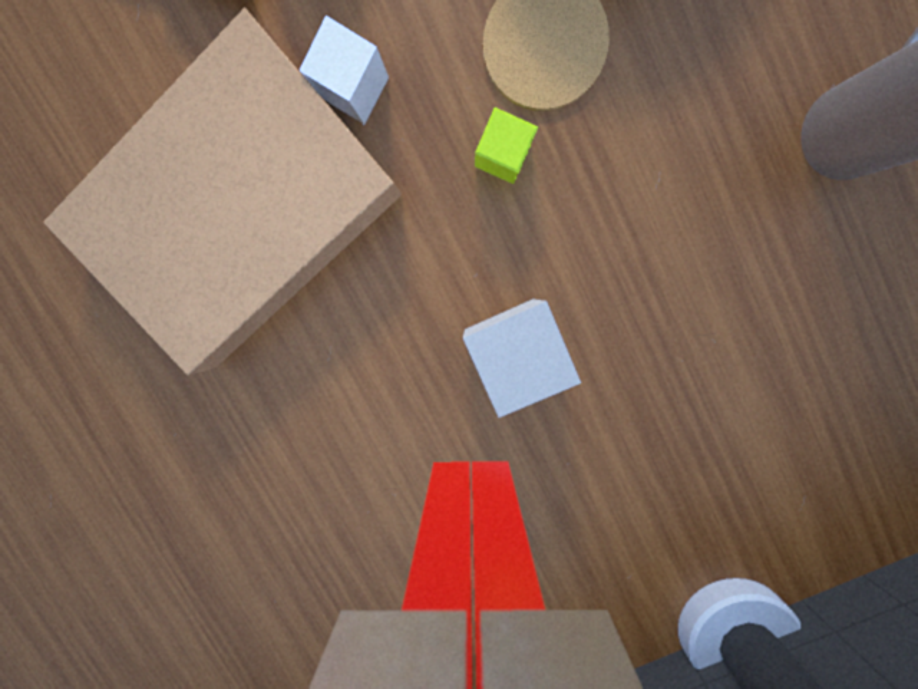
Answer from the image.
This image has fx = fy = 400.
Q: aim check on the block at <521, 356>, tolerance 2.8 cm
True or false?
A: false
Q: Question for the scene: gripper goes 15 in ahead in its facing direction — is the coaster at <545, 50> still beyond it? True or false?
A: false
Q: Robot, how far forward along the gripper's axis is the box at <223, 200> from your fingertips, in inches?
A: 5.2
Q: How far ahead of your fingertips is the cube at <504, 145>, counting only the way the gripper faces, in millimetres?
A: 131
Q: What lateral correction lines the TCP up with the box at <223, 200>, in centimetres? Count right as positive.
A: -16.8
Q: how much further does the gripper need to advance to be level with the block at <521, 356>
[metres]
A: 0.108
